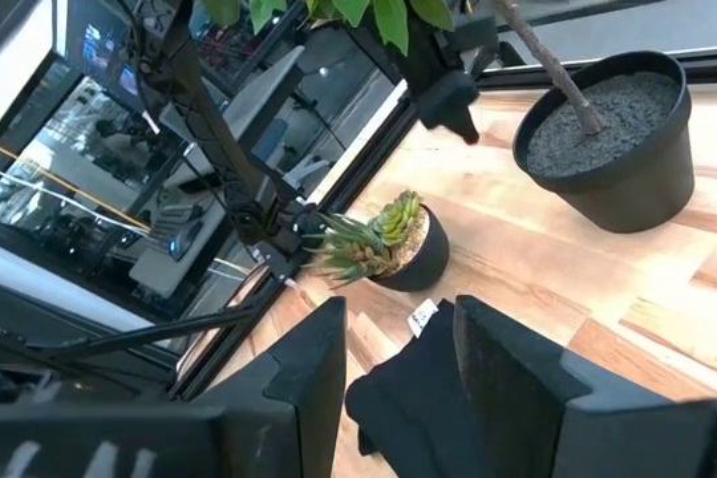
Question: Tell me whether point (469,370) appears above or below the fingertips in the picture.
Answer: In the picture, point (469,370) is below the fingertips.

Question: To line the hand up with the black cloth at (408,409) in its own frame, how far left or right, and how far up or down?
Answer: The sideways and vertical offset from the gripper's axis to the black cloth at (408,409) is 2.7 cm to the right and 21.9 cm down.

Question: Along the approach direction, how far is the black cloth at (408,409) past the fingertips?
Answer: Something like 20.8 cm.

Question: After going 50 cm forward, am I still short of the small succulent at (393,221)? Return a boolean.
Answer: False

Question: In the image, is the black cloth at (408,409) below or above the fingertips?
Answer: The black cloth at (408,409) appears below the fingertips in the image.

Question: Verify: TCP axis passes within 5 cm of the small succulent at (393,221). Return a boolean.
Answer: False

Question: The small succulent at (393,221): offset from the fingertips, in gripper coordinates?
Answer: Move 1.9 cm to the right, 9.0 cm down and 34.9 cm forward.

